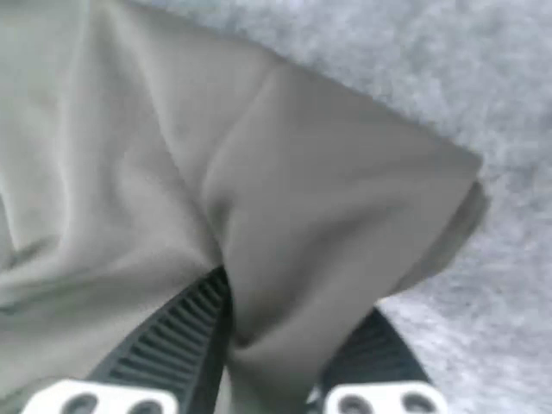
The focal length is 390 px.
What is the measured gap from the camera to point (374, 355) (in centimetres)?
8.9

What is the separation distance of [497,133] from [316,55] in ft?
0.174

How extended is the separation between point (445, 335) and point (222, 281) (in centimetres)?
7.4

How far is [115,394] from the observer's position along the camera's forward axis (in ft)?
0.234

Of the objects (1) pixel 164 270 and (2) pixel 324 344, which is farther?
(1) pixel 164 270

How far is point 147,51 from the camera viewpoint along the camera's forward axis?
0.121m

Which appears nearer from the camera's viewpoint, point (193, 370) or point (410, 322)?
point (193, 370)

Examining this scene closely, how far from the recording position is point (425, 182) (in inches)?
4.09

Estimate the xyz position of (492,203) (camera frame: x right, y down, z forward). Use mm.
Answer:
(61, 0, 110)

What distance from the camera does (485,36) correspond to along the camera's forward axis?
98mm

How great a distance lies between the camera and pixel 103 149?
0.140 metres

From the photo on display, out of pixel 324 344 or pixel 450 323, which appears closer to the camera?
pixel 324 344

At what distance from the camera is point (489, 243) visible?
0.114m

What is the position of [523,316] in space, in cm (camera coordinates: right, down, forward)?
(7.5, 3.4, 11.8)

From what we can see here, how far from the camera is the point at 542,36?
0.309ft

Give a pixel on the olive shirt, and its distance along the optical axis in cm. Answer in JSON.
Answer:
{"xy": [173, 172], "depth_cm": 13.7}

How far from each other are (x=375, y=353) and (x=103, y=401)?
0.187 feet
